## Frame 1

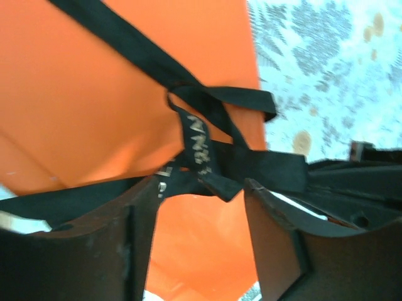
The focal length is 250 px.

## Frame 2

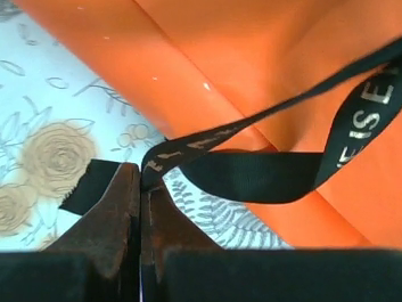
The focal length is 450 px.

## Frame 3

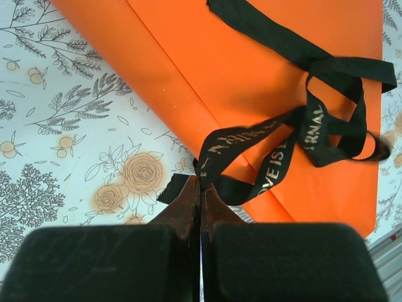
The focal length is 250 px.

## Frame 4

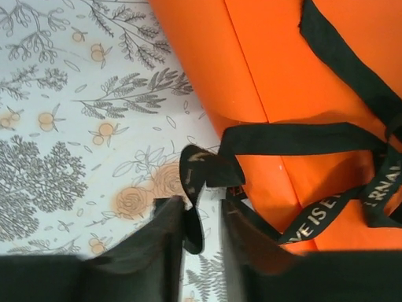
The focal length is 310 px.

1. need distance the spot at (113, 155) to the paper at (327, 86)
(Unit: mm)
186 mm.
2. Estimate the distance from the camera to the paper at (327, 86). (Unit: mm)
248 mm.
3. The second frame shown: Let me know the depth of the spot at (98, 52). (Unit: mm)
186 mm.
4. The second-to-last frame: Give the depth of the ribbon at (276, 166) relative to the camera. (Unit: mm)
213 mm.
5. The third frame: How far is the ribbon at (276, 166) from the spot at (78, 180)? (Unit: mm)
187 mm.
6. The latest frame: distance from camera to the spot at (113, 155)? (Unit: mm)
267 mm.
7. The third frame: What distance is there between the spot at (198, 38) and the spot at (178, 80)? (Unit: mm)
36 mm.
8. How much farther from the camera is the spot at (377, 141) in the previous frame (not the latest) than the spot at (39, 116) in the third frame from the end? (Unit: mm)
50 mm.
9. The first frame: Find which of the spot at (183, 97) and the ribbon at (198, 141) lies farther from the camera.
The spot at (183, 97).
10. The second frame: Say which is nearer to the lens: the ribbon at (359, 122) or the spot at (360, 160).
The ribbon at (359, 122).
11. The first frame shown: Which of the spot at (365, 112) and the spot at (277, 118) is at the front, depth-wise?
The spot at (277, 118).
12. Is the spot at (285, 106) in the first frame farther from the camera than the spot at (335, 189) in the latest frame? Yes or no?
Yes.
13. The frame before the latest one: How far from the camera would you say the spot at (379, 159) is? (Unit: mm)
292 mm.
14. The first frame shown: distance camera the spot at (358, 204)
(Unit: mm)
154 mm.
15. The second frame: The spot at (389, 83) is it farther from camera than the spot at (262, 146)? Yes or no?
No.
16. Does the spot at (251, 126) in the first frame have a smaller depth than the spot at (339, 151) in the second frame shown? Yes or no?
No.
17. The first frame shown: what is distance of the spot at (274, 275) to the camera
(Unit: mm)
90 mm.
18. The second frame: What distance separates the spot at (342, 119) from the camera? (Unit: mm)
192 mm.
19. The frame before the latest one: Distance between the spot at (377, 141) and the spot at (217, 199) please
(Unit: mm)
267 mm.
